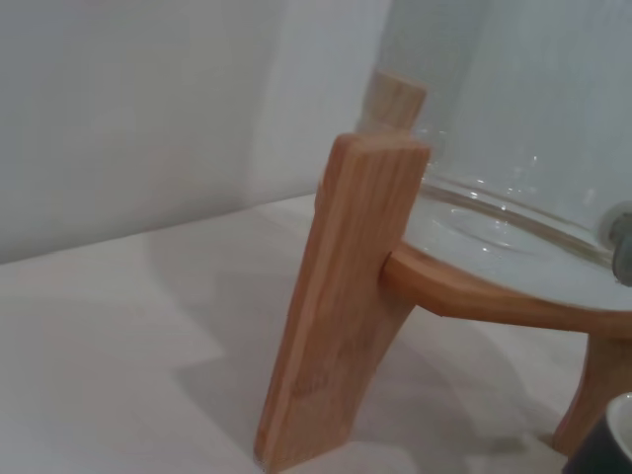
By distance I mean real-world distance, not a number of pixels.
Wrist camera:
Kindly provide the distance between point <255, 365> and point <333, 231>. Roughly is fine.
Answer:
About 127 mm
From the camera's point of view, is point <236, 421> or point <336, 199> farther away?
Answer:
Point <236, 421>
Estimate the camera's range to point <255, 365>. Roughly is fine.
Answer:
About 293 mm
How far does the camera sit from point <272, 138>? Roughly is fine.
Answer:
About 435 mm
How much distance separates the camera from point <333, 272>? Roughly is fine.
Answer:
About 196 mm
